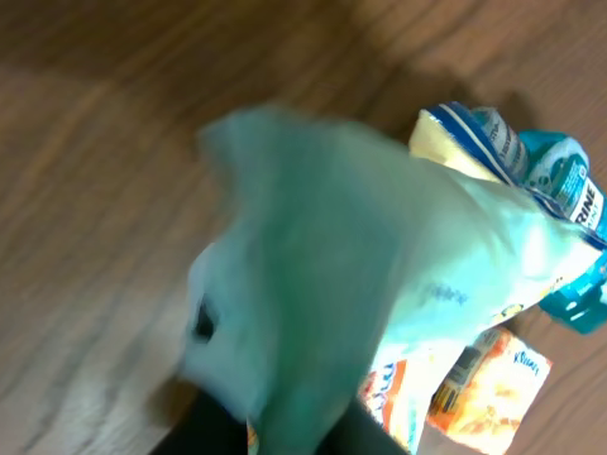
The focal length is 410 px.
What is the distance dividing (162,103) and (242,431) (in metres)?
0.15

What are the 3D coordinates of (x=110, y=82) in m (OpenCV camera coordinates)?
(-0.078, -0.058, 0.158)

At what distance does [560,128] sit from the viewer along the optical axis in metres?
0.28

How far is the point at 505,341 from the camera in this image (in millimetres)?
262

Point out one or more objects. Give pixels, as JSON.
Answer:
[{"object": "pale green packet", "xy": [368, 266]}]

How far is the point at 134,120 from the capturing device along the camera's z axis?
0.540ft

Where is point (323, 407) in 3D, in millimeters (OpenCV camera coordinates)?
(3, 29, 66)

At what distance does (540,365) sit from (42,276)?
290 millimetres

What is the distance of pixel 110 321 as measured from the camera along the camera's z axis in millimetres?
177

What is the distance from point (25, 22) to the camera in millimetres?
140

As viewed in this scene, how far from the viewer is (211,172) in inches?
7.24

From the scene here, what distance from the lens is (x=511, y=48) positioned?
9.77 inches

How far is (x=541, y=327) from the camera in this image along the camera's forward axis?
1.041 feet

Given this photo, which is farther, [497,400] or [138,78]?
[497,400]

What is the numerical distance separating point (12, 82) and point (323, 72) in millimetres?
132

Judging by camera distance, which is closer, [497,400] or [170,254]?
[170,254]

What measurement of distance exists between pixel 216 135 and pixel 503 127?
133 mm
